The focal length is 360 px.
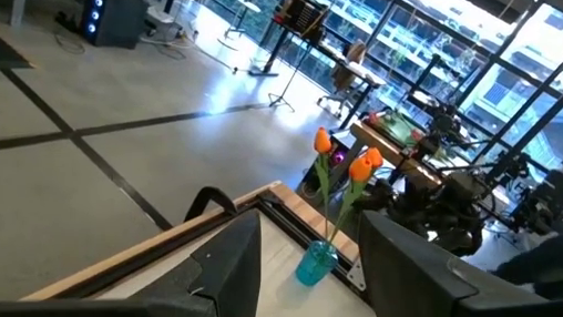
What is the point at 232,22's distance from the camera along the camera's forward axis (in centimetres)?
571.2

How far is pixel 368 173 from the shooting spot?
0.60 m

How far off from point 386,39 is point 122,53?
3314mm

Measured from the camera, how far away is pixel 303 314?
0.70 m

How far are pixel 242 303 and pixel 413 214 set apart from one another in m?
0.73

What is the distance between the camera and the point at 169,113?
9.563 feet

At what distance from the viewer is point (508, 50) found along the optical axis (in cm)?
446.2

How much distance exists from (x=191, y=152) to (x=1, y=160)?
114.1cm

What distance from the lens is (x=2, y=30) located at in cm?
264.0

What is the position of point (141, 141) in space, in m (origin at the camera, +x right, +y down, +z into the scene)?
(-0.947, -0.115, 2.405)

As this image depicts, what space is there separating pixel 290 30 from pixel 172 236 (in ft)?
13.89

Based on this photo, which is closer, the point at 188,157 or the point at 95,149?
the point at 95,149

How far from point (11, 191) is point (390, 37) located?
455.9cm

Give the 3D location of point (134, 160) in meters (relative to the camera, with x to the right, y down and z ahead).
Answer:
(-0.911, 0.011, 2.206)

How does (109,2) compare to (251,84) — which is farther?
(251,84)

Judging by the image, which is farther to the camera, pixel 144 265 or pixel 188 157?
pixel 188 157

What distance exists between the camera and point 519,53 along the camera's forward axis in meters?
4.41

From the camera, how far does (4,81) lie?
7.166 ft

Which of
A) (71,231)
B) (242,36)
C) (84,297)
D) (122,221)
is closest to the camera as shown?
(84,297)

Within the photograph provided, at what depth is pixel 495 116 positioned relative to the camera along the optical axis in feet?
14.43

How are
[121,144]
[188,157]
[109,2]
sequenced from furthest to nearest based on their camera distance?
[109,2] → [188,157] → [121,144]

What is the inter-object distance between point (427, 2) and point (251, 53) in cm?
249.5

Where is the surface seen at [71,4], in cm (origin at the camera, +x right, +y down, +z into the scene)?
(-196.6, -143.4, 332.8)
